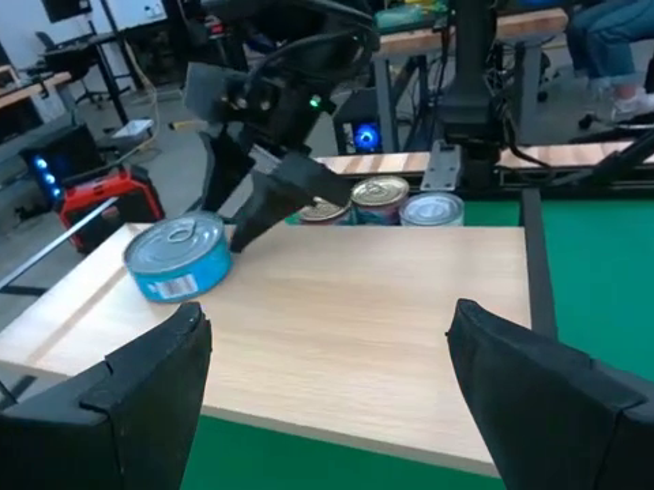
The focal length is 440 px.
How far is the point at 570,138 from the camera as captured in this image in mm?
2517

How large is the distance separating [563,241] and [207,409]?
0.480 metres

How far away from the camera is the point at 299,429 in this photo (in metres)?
0.236

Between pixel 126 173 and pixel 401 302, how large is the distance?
2426 millimetres

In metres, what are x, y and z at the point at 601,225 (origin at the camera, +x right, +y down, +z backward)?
(0.339, -0.024, -0.575)

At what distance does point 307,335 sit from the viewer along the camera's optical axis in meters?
0.288

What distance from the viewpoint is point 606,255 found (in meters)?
0.529

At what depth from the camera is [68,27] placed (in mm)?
3659

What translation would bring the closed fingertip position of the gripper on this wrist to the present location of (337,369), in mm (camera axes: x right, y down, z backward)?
(5, 53, -151)

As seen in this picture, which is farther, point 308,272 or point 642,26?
point 642,26

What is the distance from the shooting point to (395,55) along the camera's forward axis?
1808 mm

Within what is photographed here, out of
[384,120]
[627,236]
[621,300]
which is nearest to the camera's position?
[621,300]

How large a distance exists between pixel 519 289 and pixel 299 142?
19.6 centimetres

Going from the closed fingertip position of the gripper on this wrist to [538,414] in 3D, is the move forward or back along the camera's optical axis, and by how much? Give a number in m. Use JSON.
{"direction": "back", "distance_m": 0.034}

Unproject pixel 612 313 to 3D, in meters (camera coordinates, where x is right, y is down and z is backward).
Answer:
(0.279, 0.068, -0.456)

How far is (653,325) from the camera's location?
1.431ft

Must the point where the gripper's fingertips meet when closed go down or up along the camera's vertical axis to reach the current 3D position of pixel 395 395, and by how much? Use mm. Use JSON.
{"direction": "down", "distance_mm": 61}

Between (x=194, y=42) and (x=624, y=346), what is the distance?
4768mm

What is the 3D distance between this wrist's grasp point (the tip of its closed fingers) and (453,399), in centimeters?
14.9

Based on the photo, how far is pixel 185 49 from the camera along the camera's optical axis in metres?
4.461

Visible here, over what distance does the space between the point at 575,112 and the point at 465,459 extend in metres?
3.098

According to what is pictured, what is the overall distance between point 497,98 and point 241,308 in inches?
18.00

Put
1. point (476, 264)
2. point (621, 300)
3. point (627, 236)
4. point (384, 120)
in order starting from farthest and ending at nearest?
1. point (384, 120)
2. point (627, 236)
3. point (621, 300)
4. point (476, 264)

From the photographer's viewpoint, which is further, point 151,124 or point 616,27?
point 151,124

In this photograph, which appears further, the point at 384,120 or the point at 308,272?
the point at 384,120

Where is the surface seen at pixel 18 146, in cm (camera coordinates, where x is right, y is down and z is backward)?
(-221.1, -70.9, -295.8)

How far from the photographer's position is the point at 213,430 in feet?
1.366
